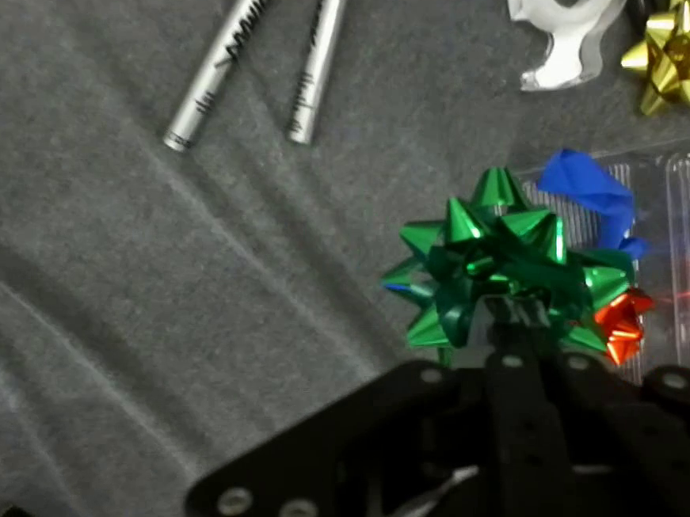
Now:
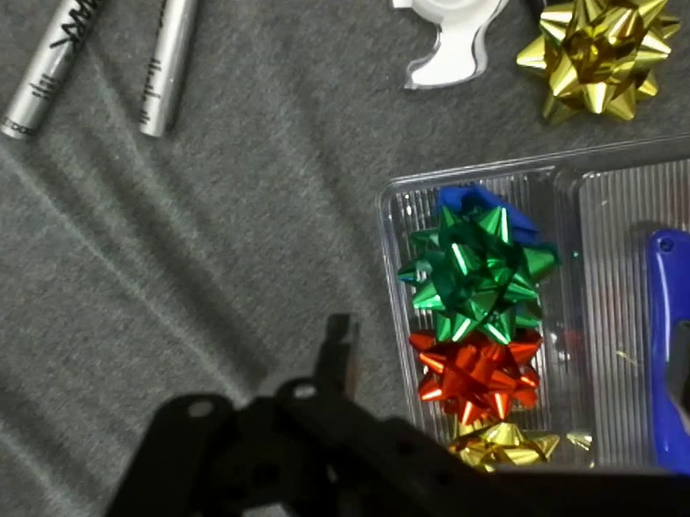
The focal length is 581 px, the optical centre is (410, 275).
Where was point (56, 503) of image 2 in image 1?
hidden
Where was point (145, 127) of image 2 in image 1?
[296, 135]
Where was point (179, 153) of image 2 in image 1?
[318, 157]
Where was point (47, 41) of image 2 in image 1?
[211, 61]
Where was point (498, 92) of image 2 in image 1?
[600, 91]
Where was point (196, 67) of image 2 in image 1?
[335, 78]
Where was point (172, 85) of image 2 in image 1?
[320, 96]
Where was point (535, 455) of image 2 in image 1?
hidden
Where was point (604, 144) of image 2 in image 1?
[689, 132]
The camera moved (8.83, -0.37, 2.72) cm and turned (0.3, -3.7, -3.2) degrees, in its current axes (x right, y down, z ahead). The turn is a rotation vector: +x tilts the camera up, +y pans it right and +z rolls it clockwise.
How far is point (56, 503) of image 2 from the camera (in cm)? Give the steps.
In image 1: hidden, so can't triangulate
Estimated depth ≈ 32.8 cm
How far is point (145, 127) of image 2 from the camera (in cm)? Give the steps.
In image 1: (296, 135)
Lens distortion: small
With the camera's turn undone = (296, 135) rotated by (-0.3, 3.7, 3.2) degrees = (342, 135)
Parallax in x = 342 − 145 = 197 px
Pixels from centre = 342 − 410 = -68 px
Depth = (focal length × move right − pixels from centre × move ahead) / parallax = (581 × 8.83 − (-68) × 2.72) / 197 = (5130.23 − (-184.96)) / 197 = 5315.19 / 197 = 27.0 cm
